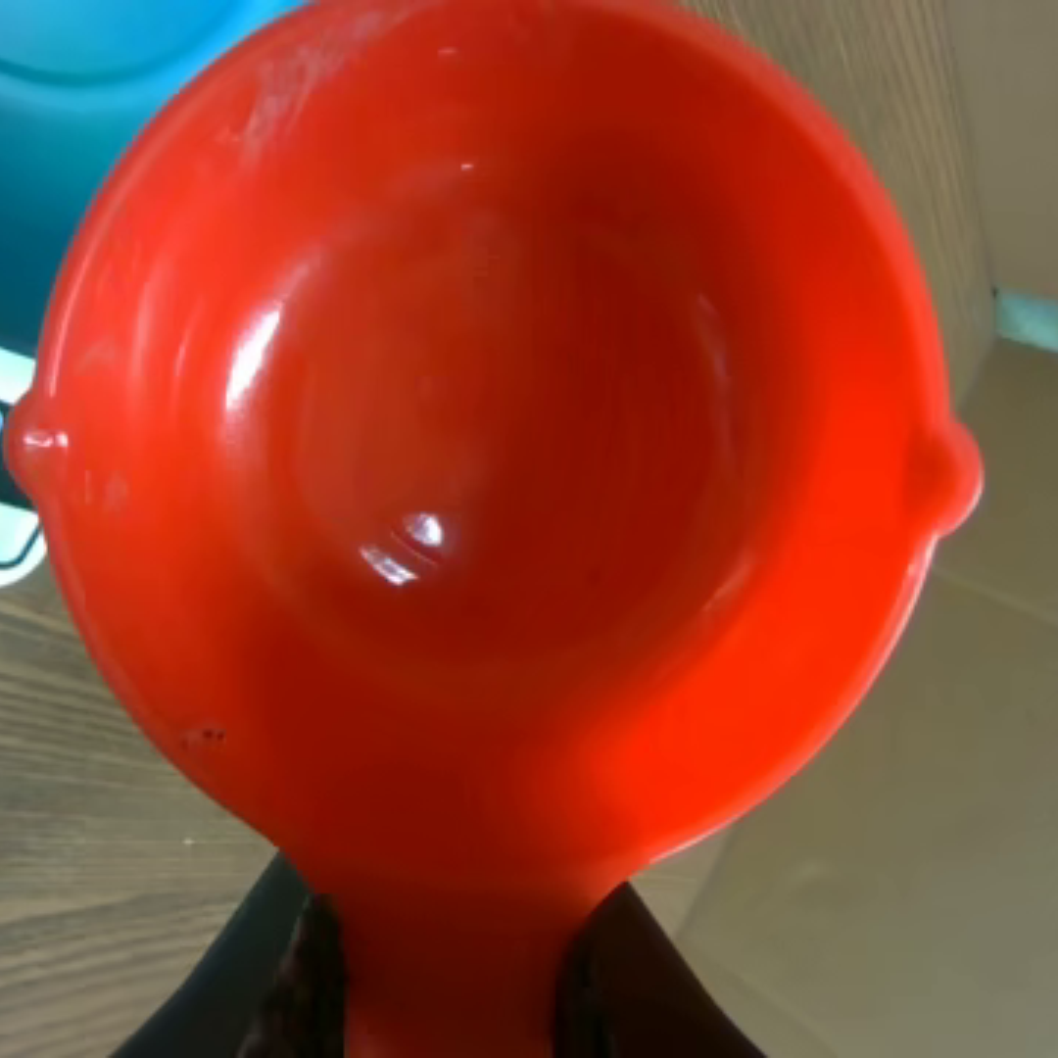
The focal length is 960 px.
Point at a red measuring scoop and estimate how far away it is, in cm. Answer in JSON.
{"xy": [498, 456], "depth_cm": 9.8}
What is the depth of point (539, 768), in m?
0.087
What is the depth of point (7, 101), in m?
0.172
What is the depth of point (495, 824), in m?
0.082
